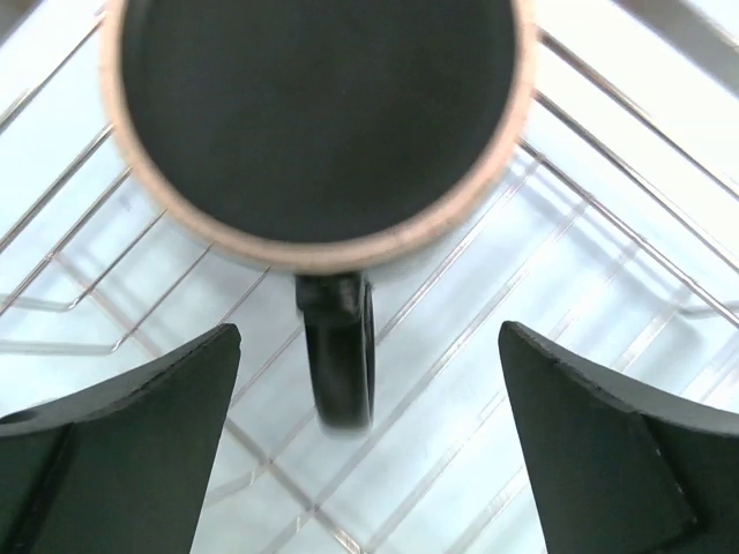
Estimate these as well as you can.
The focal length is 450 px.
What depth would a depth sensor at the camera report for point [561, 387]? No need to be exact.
10 cm

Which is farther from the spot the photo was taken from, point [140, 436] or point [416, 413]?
point [416, 413]

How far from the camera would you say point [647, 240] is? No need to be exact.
23 cm

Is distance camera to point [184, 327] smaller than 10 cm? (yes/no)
no

